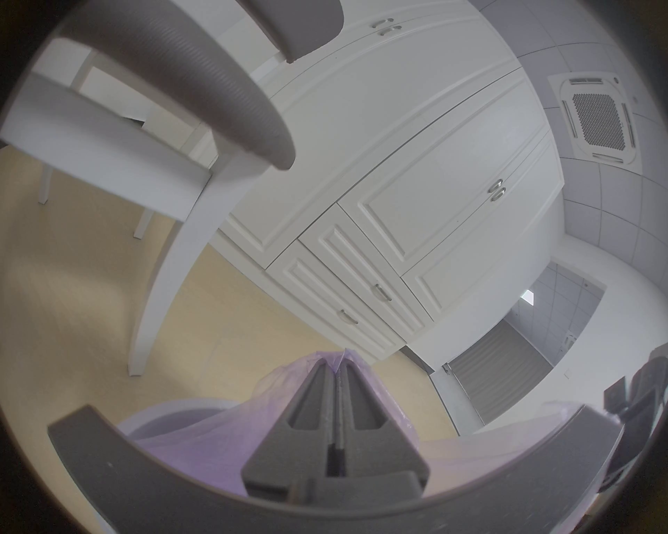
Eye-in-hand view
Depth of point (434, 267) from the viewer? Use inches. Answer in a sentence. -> The depth is 28.3in.
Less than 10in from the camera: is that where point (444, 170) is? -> No.
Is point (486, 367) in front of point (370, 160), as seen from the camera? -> No.
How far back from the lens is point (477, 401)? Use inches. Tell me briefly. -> Somewhere near 142.6in.
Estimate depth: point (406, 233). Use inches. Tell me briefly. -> 25.4in or so.
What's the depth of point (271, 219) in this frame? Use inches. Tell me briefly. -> Maybe 23.1in.
